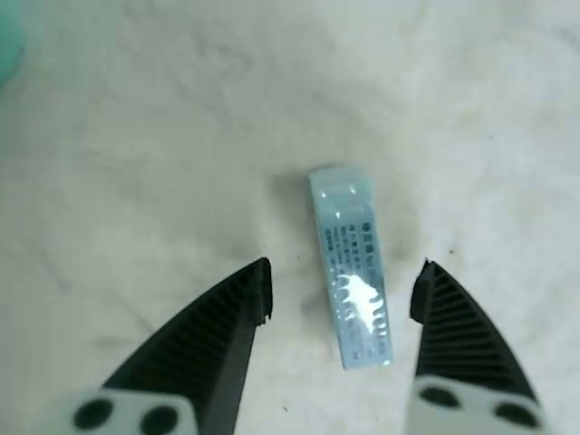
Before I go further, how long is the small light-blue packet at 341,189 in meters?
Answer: 0.064 m.
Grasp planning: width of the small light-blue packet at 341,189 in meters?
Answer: 0.016 m.
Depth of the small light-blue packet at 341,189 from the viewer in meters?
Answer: 0.115 m.
